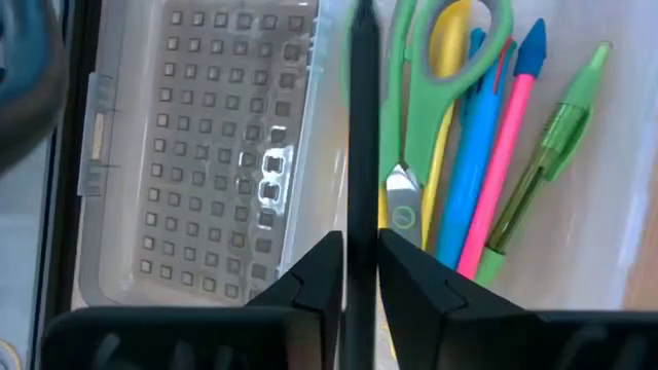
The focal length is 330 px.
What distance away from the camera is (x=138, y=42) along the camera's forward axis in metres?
0.218

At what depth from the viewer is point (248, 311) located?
0.036m

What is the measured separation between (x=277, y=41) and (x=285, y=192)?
8.8 cm

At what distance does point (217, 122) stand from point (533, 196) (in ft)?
0.583

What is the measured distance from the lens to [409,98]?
0.152 m

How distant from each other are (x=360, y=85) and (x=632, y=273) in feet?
0.462

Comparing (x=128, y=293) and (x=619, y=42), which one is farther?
(x=128, y=293)

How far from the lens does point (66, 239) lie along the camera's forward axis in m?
0.275

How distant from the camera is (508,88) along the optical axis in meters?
0.148

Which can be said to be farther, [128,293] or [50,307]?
[50,307]

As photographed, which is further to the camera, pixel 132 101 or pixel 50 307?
pixel 50 307

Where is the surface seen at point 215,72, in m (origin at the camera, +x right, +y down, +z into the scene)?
(-0.073, -0.073, 0.208)

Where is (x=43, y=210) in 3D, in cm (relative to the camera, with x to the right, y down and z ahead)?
(-23.6, 1.7, 27.0)

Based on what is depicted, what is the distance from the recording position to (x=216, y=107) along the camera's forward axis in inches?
8.21

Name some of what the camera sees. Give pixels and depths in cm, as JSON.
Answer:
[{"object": "black pen", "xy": [360, 154], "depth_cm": 10.2}, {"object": "green highlighter", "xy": [555, 145], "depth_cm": 13.9}]

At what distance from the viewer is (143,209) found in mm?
225

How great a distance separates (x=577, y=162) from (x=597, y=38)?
54 millimetres

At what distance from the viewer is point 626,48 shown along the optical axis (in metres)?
0.138
